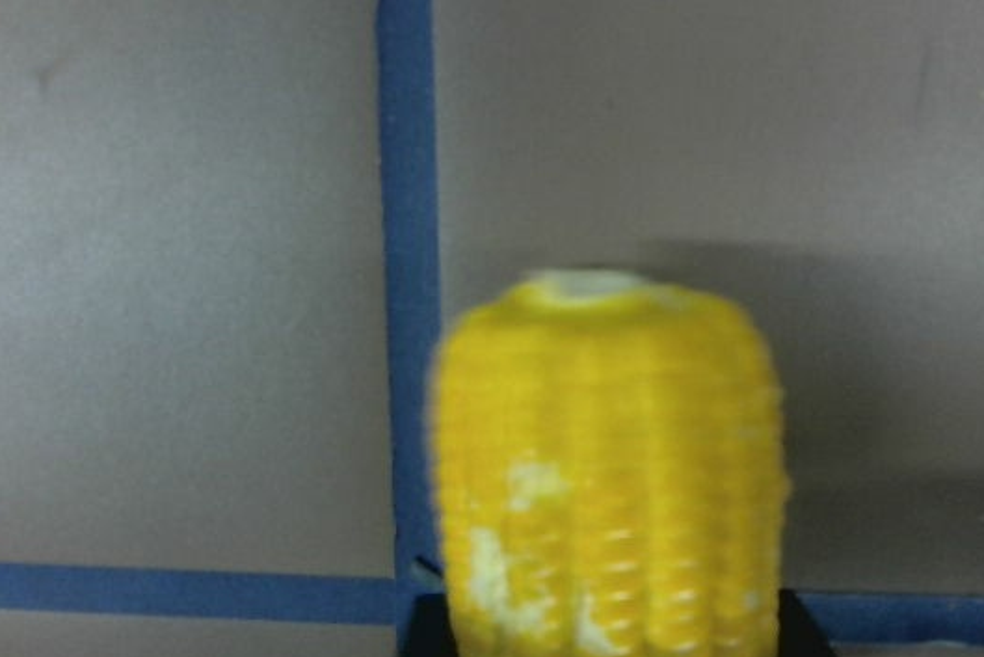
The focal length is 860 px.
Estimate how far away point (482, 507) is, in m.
0.126
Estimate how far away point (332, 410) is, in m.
0.161
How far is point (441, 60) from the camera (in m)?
0.148
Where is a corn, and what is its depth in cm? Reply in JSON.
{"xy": [611, 482], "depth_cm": 12.1}
